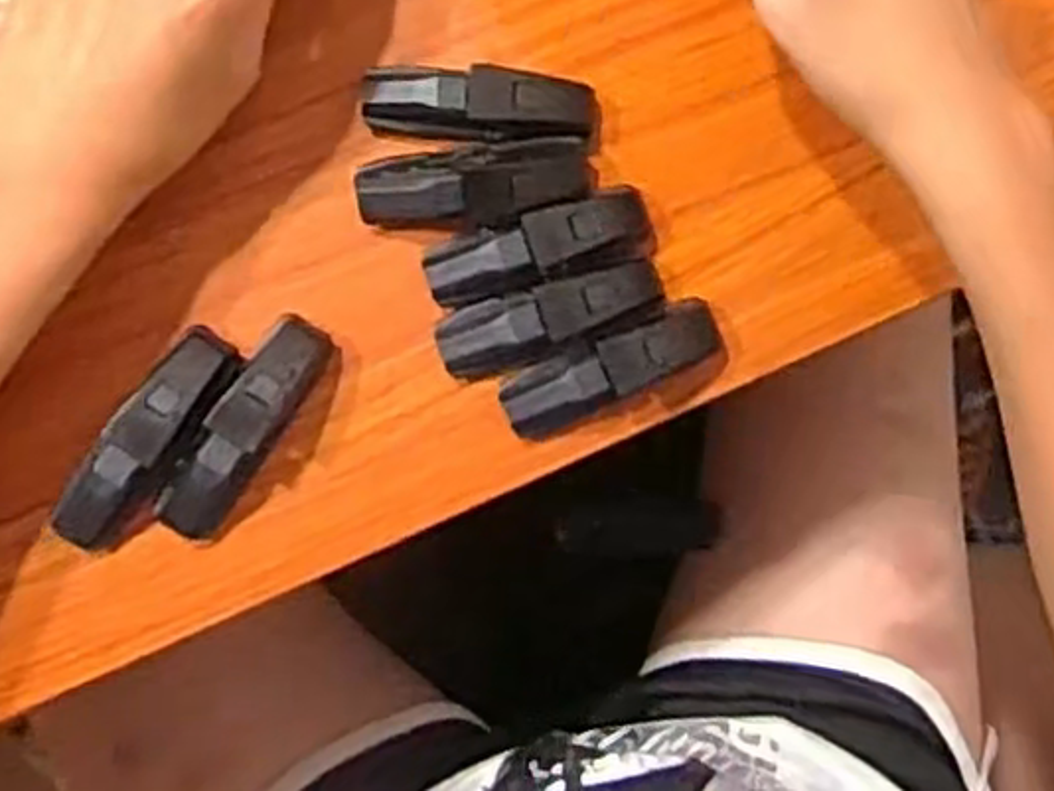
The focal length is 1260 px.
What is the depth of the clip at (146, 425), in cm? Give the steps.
Edge pixels: (213, 332), (76, 545)
Physical span ≈ 7.6 cm
Span in pixels = √((213 - 76)² + (545 - 332)²) = 253 px
Depth = focal length · physical span / span in pixels = 1260 · 7.6 / 253 = 37.8 cm
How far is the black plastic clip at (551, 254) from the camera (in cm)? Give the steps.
Edge pixels: (425, 278), (648, 213)
Physical span ≈ 7.3 cm
Span in pixels = √((648 - 425)² + (278 - 213)²) = 232 px
Depth = focal length · physical span / span in pixels = 1260 · 7.3 / 232 = 39.6 cm
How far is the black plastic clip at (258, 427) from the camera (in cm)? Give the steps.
Edge pixels: (312, 323), (174, 531)
Physical span ≈ 7.6 cm
Span in pixels = √((312 - 174)² + (531 - 323)²) = 250 px
Depth = focal length · physical span / span in pixels = 1260 · 7.6 / 250 = 38.3 cm
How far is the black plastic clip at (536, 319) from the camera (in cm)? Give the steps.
Edge pixels: (438, 355), (661, 281)
Physical span ≈ 7.4 cm
Span in pixels = √((661 - 438)² + (355 - 281)²) = 235 px
Depth = focal length · physical span / span in pixels = 1260 · 7.4 / 235 = 39.7 cm
